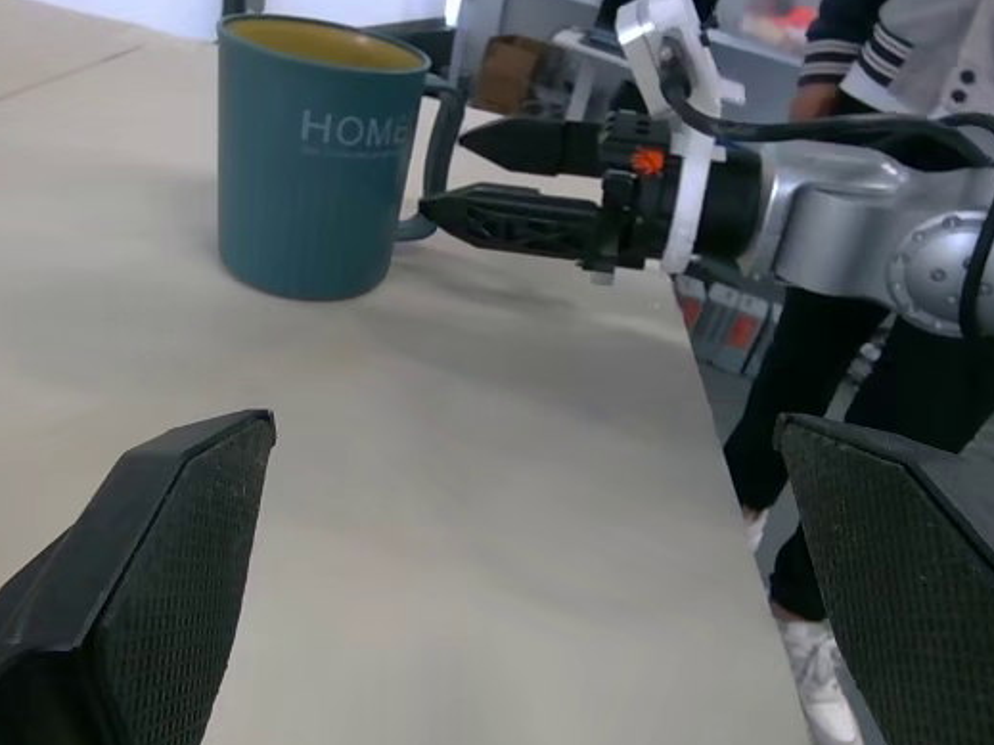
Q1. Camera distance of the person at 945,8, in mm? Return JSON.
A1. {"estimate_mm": 764}

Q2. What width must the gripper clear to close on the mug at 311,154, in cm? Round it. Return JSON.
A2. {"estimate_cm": 7}

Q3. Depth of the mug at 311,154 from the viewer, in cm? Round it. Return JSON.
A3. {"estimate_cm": 27}

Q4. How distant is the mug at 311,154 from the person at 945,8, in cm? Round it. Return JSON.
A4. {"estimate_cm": 79}

